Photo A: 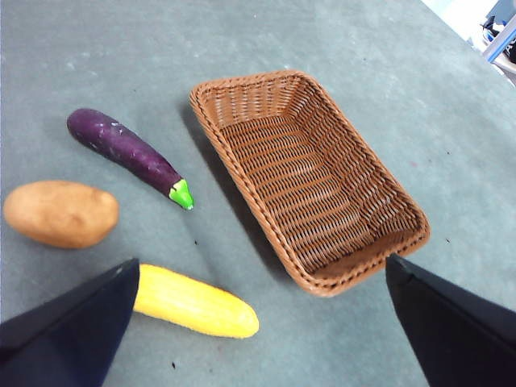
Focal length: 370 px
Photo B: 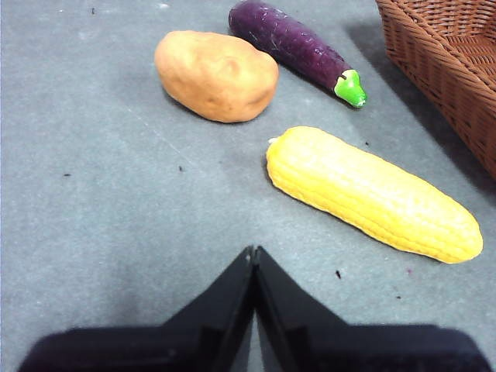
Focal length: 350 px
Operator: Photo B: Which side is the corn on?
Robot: Right
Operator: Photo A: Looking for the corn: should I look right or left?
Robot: Left
